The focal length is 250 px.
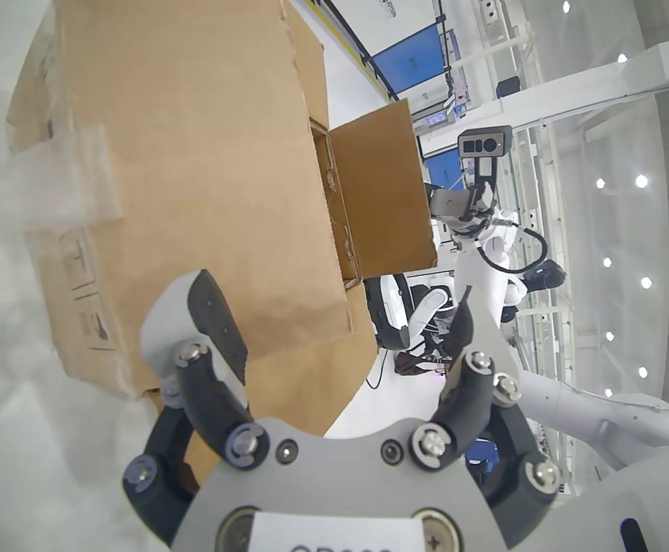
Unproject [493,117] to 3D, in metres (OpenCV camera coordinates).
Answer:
(3.869, -4.025, 6.080)

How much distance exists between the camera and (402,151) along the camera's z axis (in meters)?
0.34

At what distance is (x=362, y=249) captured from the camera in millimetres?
401

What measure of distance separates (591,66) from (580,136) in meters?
1.78

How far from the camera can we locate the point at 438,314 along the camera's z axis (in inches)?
81.20

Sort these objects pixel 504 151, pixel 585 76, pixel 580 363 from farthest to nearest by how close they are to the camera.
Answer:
pixel 580 363, pixel 585 76, pixel 504 151

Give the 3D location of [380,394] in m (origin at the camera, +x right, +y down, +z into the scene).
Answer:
(0.368, 1.083, 2.268)

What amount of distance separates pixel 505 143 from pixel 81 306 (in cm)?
46.6

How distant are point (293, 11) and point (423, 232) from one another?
0.33m

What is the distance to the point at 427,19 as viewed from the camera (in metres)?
2.85

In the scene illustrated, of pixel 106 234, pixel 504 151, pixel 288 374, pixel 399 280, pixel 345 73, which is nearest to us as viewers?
pixel 106 234

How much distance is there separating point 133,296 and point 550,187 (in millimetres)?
9757

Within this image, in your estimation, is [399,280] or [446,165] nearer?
[399,280]

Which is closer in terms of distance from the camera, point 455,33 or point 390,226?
point 390,226

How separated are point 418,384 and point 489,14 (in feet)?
28.17

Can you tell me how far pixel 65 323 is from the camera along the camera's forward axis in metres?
0.17

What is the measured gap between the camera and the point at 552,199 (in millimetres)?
7096

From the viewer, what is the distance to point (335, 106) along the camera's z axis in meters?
2.43

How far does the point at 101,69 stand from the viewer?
122 millimetres

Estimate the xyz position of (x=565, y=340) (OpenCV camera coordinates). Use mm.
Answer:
(6266, 1783, 6621)

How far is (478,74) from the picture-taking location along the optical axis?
609.9 centimetres

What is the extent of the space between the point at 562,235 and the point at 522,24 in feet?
18.79

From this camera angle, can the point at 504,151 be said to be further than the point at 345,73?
No
